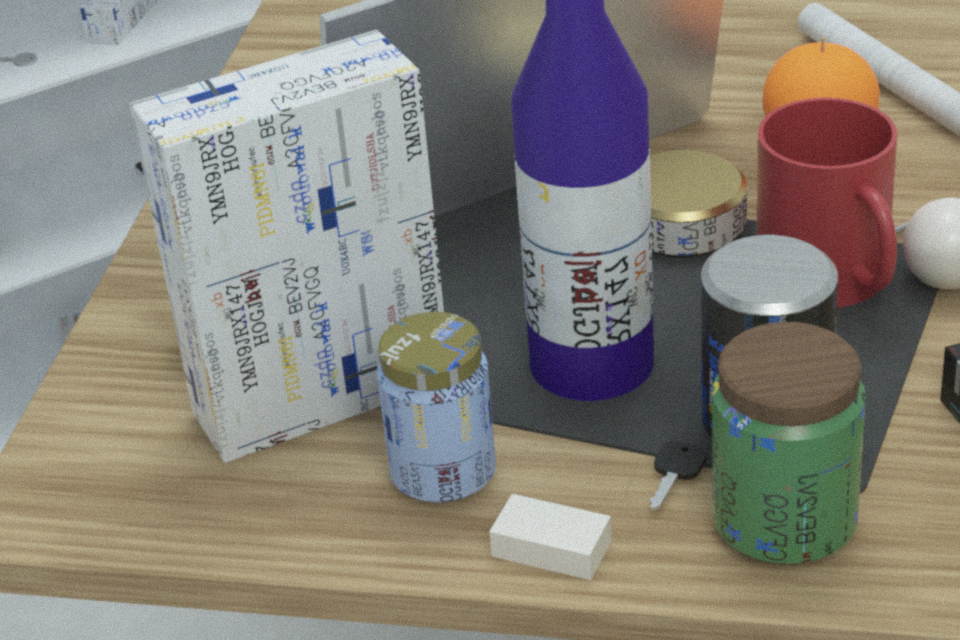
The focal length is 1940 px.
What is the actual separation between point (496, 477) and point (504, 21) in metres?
0.31

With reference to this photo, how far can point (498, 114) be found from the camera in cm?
129.6

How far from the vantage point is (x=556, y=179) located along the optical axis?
3.500 feet

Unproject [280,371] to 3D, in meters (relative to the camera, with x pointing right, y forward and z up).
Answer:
(-0.115, 1.116, -0.030)

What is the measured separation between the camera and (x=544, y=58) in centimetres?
104.4

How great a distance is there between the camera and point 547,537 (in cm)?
103.9

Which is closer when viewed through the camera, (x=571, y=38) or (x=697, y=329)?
(x=571, y=38)

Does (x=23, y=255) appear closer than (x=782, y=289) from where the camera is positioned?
No

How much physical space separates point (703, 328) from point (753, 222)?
0.774 ft

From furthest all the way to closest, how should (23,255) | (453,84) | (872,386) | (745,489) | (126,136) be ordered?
(126,136), (23,255), (453,84), (872,386), (745,489)

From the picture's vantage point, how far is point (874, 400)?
44.74 inches

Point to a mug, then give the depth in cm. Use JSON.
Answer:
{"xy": [832, 194], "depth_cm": 116.3}

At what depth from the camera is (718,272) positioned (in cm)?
106.2

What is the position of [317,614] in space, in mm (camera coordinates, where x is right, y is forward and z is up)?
(-89, 1062, -161)

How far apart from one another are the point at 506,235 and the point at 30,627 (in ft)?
3.41

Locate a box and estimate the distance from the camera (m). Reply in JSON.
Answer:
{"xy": [291, 233], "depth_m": 1.070}

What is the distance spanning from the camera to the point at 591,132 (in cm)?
104.6

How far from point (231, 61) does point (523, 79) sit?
1.731ft

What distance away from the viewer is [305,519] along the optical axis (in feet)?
3.58
